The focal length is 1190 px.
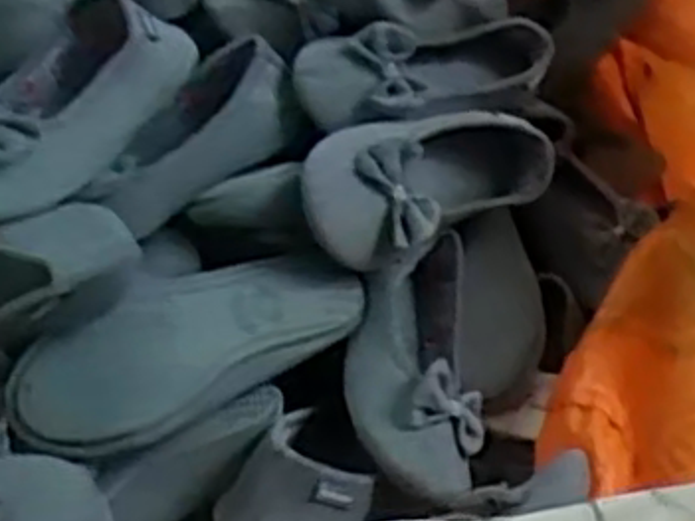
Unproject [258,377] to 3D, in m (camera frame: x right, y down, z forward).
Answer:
(-0.060, 0.080, 0.824)

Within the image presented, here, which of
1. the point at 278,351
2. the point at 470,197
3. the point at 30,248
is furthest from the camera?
the point at 470,197

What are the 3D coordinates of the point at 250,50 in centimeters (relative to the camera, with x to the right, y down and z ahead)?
(-7.2, -15.9, 92.8)

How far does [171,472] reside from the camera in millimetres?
795

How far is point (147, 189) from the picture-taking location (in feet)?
2.82

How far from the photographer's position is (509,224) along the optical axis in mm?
960

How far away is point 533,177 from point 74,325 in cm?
36.5

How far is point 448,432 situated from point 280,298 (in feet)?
0.49

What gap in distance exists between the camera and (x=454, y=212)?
0.90 m

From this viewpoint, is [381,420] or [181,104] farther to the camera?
[181,104]

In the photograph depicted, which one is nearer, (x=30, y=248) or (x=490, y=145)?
(x=30, y=248)

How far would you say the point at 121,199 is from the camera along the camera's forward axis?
0.84m

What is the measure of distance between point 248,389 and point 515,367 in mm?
229

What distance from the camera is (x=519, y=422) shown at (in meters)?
0.90

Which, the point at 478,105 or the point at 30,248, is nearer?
the point at 30,248

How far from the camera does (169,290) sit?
815mm

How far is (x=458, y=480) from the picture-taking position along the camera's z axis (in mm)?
806

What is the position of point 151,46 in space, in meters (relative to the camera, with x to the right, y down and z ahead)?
(-0.135, -0.149, 0.862)

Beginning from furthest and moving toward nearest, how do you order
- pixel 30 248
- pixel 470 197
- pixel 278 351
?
pixel 470 197, pixel 278 351, pixel 30 248

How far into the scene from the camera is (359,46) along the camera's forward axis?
92.0cm

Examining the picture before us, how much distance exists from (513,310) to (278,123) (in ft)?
0.77

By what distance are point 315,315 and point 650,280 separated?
0.26 metres

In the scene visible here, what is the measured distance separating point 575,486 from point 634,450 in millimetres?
84
